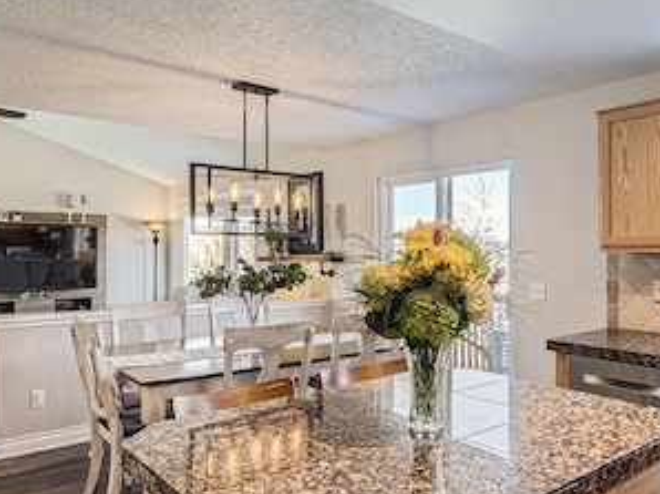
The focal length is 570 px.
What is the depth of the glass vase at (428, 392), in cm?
134.8
